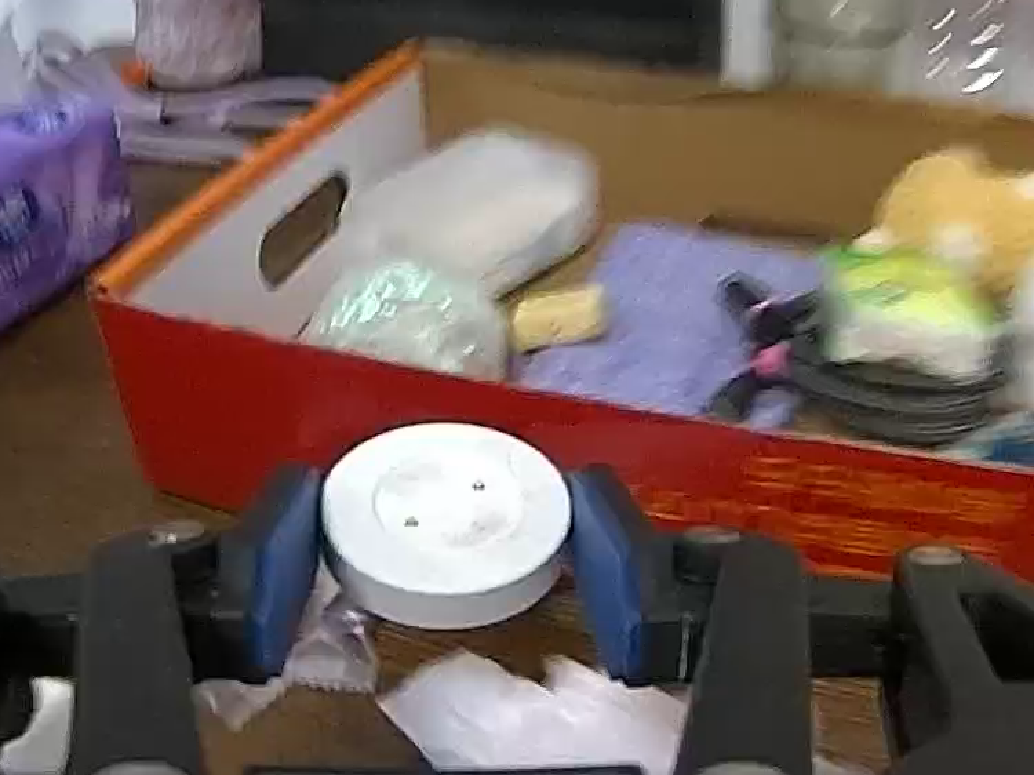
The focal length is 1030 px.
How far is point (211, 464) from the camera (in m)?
0.28
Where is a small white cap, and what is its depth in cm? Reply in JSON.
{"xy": [444, 519], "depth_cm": 12.8}
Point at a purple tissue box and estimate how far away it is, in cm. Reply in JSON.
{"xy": [8, 207], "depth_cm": 37.9}
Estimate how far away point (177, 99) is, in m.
0.58
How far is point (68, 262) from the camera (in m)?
0.41
